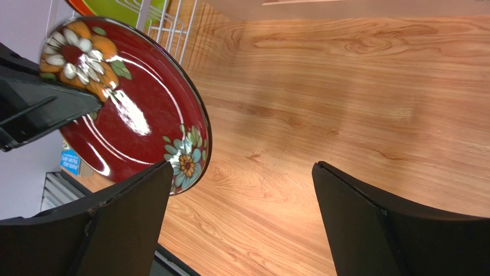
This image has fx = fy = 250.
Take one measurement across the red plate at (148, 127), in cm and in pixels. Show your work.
Real size ≈ 15.2 cm
Edge pixels: (55, 29), (195, 182)
Size in the image = sqrt((195 - 55)^2 + (182 - 29)^2) = 207 px
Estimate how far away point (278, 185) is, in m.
0.316
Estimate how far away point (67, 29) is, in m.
0.173
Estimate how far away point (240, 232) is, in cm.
34.5
